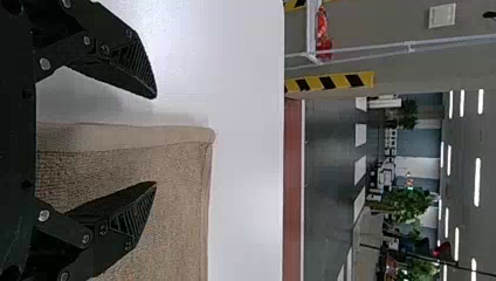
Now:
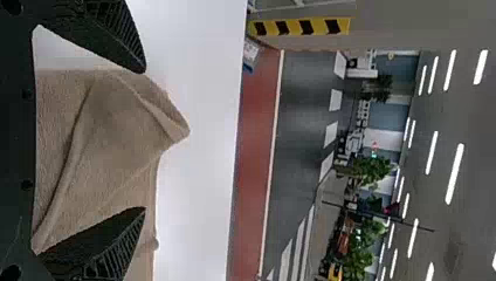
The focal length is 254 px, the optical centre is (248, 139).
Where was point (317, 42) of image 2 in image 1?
[339, 93]
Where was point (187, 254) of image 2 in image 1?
out of view
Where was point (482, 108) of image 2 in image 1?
out of view
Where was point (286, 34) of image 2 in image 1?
[307, 90]
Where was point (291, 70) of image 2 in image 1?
[313, 113]
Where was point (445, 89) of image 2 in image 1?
[479, 113]
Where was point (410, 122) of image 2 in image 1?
[444, 147]
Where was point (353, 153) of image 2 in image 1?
[387, 187]
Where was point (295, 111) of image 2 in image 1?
[320, 151]
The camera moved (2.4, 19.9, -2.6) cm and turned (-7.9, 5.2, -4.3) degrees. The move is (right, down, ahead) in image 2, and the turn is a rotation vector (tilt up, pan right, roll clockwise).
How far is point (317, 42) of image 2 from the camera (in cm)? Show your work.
In image 1: (339, 93)
Lens distortion: small
With the camera's turn undone = (339, 93) rotated by (7.9, -5.2, 4.3) degrees = (321, 64)
Parallax in y = 64 - 42 = 22 px
Pixels from centre = 64 - 139 = -75 px
Depth = (focal length * move down - pixels from centre * move ahead) / parallax = (254 * 19.9 - (-75) * (-2.6)) / 22 = (5054.6 - 195) / 22 = 4859.6 / 22 = 220.9 cm
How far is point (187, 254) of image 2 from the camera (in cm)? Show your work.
In image 1: out of view, so can't triangulate
Estimated depth ~ 42.5 cm
